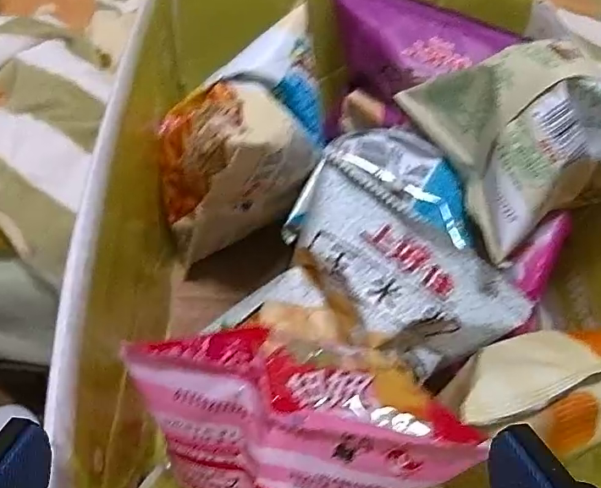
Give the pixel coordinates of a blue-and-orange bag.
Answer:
(239,148)

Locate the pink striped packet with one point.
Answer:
(299, 444)

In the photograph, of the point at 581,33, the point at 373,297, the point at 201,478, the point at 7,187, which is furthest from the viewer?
the point at 581,33

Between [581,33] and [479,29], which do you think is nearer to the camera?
[479,29]

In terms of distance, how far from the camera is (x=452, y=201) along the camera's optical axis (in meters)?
0.241

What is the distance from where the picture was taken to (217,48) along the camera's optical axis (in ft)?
1.115

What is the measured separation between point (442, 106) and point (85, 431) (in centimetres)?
22.0

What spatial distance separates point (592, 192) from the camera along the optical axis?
252 mm

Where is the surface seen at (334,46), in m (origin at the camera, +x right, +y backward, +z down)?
(0.025, -0.341, -0.136)

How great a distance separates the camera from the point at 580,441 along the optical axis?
17.3 centimetres

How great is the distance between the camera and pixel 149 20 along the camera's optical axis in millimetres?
251

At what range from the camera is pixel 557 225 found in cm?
25.3

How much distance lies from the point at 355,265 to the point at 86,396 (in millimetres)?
125

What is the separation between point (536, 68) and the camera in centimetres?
22.7

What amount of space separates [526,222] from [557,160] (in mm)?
34

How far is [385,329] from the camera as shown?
21.8cm

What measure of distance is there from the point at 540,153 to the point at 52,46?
28.77 inches

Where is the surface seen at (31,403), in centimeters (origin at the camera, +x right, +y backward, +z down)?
(-54.6, -92.5, 32.0)

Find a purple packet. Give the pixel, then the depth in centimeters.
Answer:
[409,38], 29.0 centimeters
